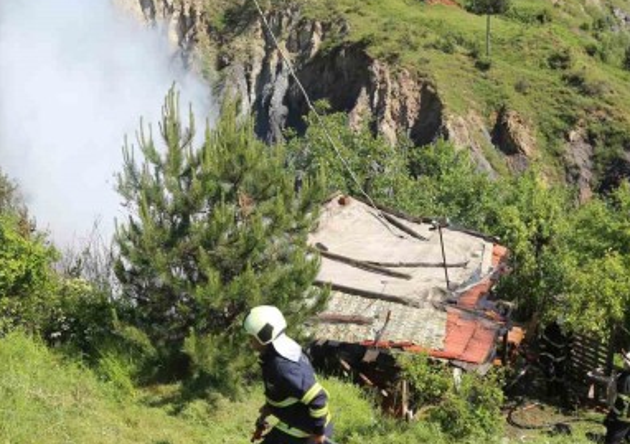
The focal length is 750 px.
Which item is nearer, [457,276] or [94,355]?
[94,355]

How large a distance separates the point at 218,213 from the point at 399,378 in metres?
3.34

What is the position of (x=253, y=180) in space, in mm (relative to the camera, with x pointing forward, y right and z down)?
(8784, -722, -487)

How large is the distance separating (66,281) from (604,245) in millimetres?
10672

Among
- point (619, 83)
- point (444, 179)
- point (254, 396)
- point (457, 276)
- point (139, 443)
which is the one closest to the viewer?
point (139, 443)

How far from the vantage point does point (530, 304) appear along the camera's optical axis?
1468cm

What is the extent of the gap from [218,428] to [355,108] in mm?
34112

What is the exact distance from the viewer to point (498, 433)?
8.80 meters

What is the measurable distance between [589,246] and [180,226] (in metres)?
10.2

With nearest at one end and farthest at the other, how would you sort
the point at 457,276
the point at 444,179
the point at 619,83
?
the point at 457,276, the point at 444,179, the point at 619,83

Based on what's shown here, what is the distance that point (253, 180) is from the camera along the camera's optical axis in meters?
8.78

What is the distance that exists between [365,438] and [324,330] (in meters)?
2.64

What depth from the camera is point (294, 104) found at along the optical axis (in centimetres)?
4522

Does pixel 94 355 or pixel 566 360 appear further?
pixel 566 360

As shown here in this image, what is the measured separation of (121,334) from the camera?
8763mm

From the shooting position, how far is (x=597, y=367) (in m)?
12.4

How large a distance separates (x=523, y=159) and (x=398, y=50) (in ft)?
30.7

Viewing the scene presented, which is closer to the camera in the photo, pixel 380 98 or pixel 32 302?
pixel 32 302

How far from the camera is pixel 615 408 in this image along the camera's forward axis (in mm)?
8906

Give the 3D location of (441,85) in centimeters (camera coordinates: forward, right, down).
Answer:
(3973, 681, -738)

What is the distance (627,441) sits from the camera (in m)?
9.03

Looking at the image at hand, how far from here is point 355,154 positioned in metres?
25.3

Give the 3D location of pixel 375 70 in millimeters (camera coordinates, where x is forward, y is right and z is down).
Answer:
(40722, 3327, -8366)
